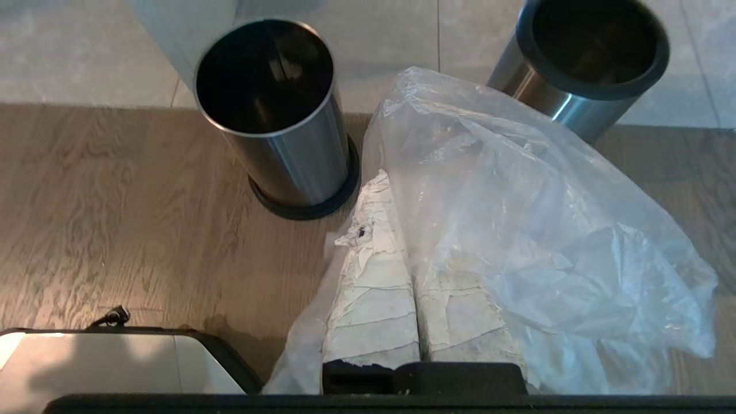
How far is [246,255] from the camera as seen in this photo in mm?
724

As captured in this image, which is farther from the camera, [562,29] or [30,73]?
[30,73]

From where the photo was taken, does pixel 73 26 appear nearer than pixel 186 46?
No

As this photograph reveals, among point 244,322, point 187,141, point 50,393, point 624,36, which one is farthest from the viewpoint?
point 187,141

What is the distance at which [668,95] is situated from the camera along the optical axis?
856mm

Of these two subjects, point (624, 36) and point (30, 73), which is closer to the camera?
point (624, 36)

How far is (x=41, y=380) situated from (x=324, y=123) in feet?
1.495

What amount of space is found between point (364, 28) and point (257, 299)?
2.236 feet

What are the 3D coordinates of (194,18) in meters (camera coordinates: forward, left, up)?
(0.743, 0.349, 0.386)

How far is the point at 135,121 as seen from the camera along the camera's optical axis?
2.724 ft

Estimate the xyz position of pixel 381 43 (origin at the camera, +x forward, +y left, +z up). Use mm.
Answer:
(893, -32, 401)

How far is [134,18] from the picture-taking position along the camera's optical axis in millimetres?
938

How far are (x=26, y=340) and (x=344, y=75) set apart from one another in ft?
2.377

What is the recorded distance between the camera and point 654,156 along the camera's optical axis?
80.3 centimetres

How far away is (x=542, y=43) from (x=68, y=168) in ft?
3.152

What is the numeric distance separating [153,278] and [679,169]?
1112 mm

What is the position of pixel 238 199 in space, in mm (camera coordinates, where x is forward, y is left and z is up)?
(764, 266, 22)

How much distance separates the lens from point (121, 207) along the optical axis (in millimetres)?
761

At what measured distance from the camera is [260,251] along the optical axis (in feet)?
2.384

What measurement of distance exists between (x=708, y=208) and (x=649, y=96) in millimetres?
279

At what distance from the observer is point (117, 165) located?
0.793 metres

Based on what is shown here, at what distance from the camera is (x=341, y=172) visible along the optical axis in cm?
69.1

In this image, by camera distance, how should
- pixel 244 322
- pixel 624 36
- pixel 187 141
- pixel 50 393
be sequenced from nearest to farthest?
pixel 50 393 < pixel 624 36 < pixel 244 322 < pixel 187 141
